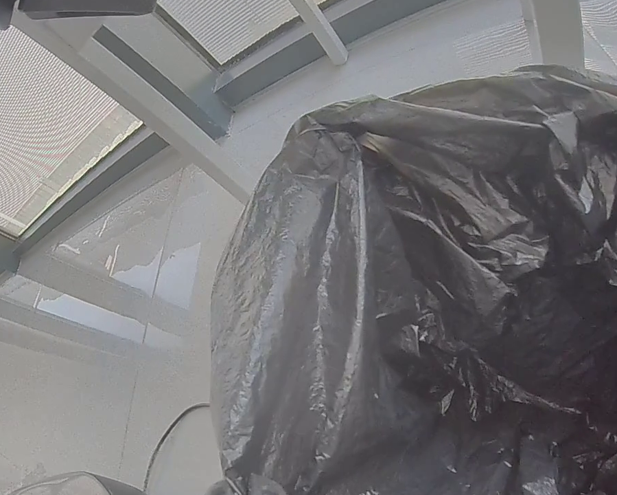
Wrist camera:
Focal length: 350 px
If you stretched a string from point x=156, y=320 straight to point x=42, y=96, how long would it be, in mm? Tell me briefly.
I get 761 mm.
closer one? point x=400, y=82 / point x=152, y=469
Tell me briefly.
It looks like point x=152, y=469 is nearer.
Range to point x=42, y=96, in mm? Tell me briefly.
Roughly 796 mm.
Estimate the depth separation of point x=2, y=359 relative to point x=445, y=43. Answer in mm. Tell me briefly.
by 524 mm
